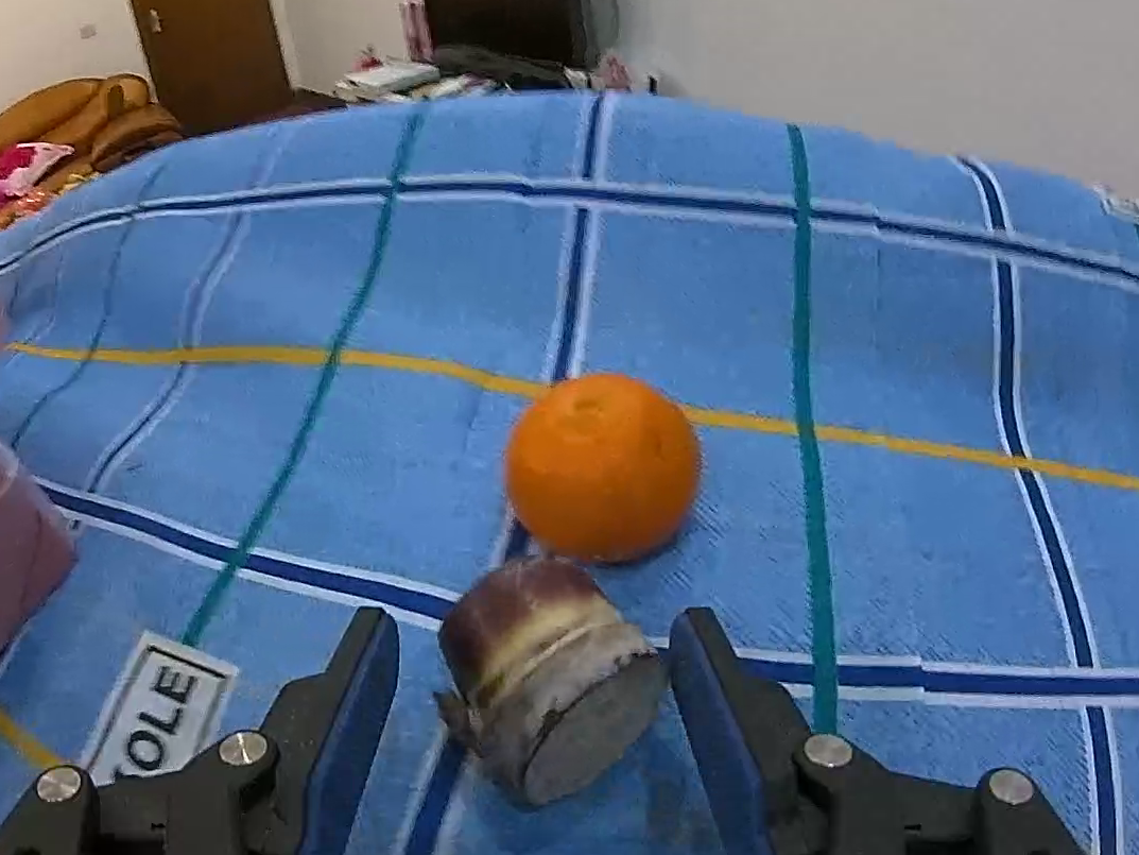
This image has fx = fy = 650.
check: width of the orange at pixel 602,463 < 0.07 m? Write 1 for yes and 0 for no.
1
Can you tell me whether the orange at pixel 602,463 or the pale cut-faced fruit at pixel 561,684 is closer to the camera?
the pale cut-faced fruit
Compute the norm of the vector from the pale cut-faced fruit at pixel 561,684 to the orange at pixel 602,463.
0.057 m
